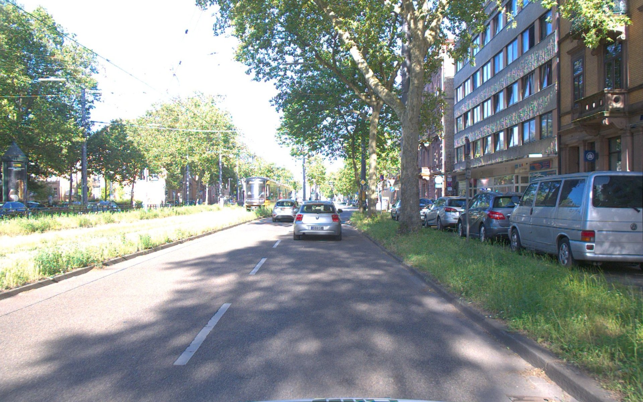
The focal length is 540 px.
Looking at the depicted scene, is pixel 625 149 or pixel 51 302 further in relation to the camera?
pixel 625 149

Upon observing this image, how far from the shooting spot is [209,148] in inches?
2412

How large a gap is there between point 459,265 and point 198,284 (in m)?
4.83

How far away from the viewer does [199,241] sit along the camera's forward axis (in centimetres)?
1935

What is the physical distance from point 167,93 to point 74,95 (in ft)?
121

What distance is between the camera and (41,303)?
26.0 feet

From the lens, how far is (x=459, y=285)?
28.2ft

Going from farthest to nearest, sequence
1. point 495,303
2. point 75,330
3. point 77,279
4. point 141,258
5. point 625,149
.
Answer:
point 625,149
point 141,258
point 77,279
point 495,303
point 75,330

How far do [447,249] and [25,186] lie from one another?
34472 mm

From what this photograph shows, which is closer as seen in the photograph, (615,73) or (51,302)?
(51,302)

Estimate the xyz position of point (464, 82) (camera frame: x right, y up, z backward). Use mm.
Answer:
(12663, 10055, -49756)

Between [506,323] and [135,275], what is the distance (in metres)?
7.40

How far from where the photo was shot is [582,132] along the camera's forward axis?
1070 inches

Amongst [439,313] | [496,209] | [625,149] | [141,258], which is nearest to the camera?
[439,313]

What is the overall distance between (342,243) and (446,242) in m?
5.23

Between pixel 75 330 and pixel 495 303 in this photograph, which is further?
pixel 495 303

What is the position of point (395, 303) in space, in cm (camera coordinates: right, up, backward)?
(104, -152, -822)

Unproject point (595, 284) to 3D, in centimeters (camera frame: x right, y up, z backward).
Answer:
(351, -108, -706)

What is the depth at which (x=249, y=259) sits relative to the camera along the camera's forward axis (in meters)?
13.8

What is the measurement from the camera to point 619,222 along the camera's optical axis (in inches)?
379

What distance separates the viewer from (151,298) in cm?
834

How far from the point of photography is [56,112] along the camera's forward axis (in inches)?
1744

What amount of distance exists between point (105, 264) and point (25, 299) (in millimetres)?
3525
